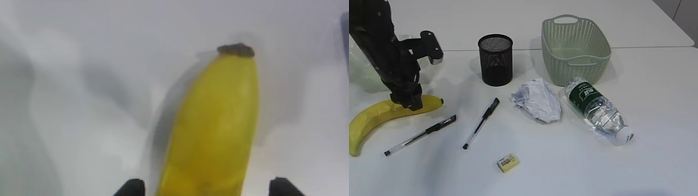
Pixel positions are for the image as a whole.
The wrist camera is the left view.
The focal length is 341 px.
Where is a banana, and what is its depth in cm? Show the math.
Location: (210, 167)
Edges: (165, 164), (244, 178)
Apparent span = √((244 − 165)² + (178 − 164)²) = 80 px
Real span ≈ 3.1 cm
Distance from the camera = focal length × real span / apparent span = 341 × 3.1 / 80 = 13.2 cm
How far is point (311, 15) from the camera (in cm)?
13.8
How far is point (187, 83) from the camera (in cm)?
15.3
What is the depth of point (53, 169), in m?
0.175
